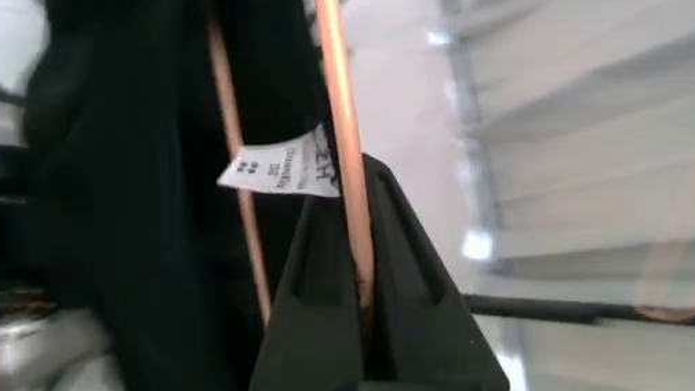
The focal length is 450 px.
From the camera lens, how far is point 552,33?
4.475 ft

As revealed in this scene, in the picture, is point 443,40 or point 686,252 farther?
point 443,40

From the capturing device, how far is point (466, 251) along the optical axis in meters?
1.524

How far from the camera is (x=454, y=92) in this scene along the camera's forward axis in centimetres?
161.2

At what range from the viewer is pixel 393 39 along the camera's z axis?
4.951ft

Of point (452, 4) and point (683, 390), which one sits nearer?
point (683, 390)

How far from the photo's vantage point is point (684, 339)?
43.62 inches

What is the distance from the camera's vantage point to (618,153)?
4.093 ft

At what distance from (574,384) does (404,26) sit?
124.2 cm

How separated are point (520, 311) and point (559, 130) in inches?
32.57

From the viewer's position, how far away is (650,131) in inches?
46.34

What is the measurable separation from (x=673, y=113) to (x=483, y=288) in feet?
2.394

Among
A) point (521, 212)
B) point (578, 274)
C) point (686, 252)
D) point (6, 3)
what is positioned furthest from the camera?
point (521, 212)

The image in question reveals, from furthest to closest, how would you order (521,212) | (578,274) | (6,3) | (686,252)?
(521,212) > (578,274) > (686,252) > (6,3)

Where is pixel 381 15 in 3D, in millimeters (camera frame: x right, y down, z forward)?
(111, -608, 1497)

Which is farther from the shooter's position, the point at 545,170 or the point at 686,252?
the point at 545,170

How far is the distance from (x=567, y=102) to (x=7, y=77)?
142.7 cm

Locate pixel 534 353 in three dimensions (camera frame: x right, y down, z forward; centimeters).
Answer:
(58.8, 50.0, 147.7)

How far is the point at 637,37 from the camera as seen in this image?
1.166 meters

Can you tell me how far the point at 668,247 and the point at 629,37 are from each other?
53.4 cm

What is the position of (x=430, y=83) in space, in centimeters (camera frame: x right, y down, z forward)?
(28.5, -39.1, 156.4)

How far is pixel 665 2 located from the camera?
1.106 metres

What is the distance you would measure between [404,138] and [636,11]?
68.5 cm
